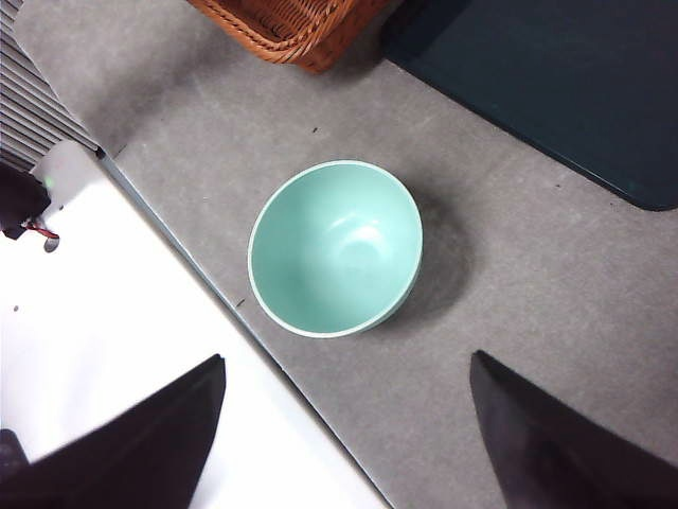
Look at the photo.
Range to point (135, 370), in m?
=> approx. 0.388 meters
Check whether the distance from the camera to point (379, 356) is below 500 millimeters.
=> yes
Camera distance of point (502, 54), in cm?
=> approx. 36.3 centimeters
